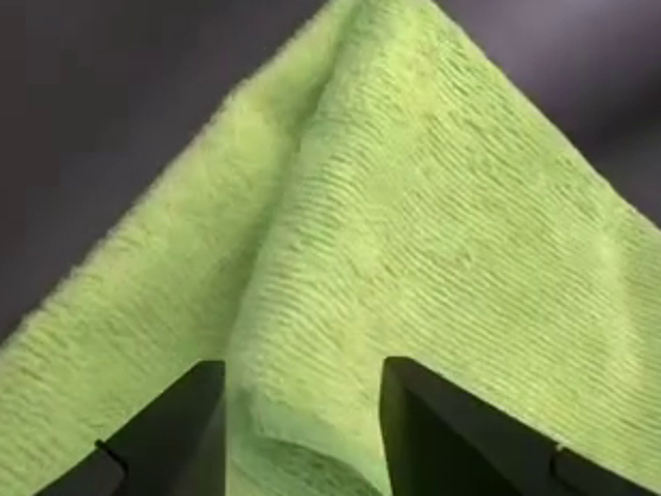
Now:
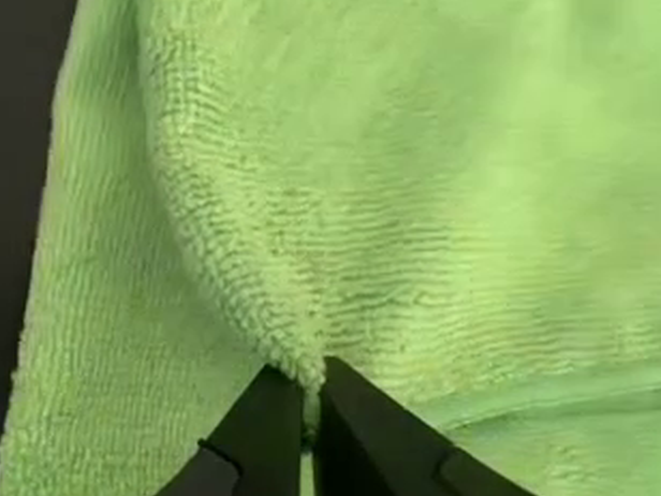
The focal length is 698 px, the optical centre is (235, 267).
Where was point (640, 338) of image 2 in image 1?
out of view
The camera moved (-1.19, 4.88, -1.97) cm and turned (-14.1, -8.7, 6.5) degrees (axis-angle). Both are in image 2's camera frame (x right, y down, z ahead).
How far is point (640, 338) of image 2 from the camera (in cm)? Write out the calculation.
Same point in image 1: out of view, so can't triangulate
Depth by eye ≈ 14.2 cm
